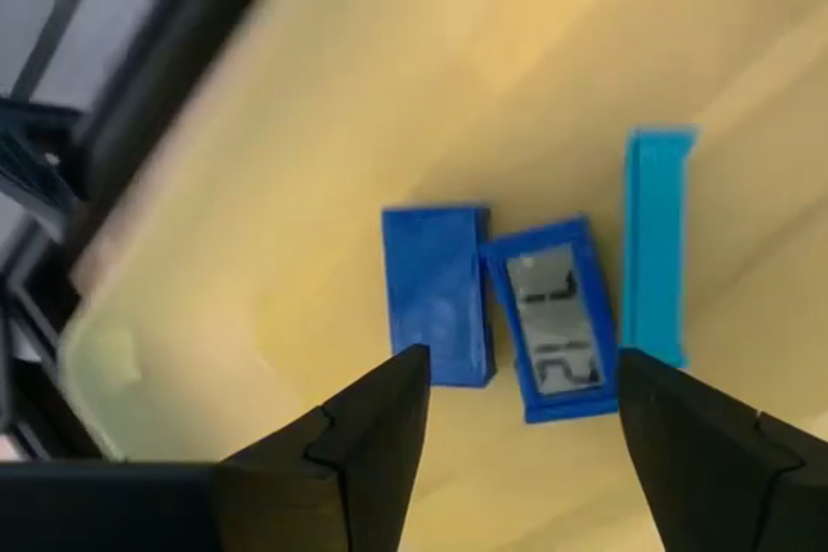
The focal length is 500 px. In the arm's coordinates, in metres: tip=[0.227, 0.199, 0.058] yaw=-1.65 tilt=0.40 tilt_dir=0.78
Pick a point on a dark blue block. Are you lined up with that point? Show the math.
Dark blue block: pixel (436, 293)
Where the gripper would land: (555, 328)
Error right in the picture ≈ -0.040 m
Error up in the picture ≈ 0.010 m
Picture right, in the arm's axes = (cos(yaw), sin(yaw)) = (cos(-1.65), sin(-1.65)) = (-0.079, -0.997)
Picture up, in the arm's axes = (-sin(yaw), cos(yaw)) = (0.997, -0.079)
Move = error right * picture right + error up * picture up = -0.040 * (-0.079, -0.997) + 0.010 * (0.997, -0.079) = (0.013, 0.039) m
Target = tip + move = (0.227, 0.199) + (0.013, 0.039) = (0.240, 0.238) m
Length of the move = sqrt(0.013^2 + 0.039^2) = 0.041 m
Lined up (within 0.02 m)? 0.041 >= 0.02, so no
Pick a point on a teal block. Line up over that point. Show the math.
Teal block: pixel (657, 246)
Where the gripper would land: (555, 328)
Error right in the picture ≈ 0.028 m
Error up in the picture ≈ 0.026 m
Picture right, in the arm's axes = (cos(yaw), sin(yaw)) = (cos(-1.65), sin(-1.65)) = (-0.079, -0.997)
Picture up, in the arm's axes = (-sin(yaw), cos(yaw)) = (0.997, -0.079)
Move = error right * picture right + error up * picture up = 0.028 * (-0.079, -0.997) + 0.026 * (0.997, -0.079) = (0.024, -0.030) m
Target = tip + move = (0.227, 0.199) + (0.024, -0.030) = (0.251, 0.169) m
Length of the move = sqrt(0.024^2 + (-0.030)^2) = 0.038 m
Lined up before the move (within 0.02 m)? 0.038 >= 0.02, so no
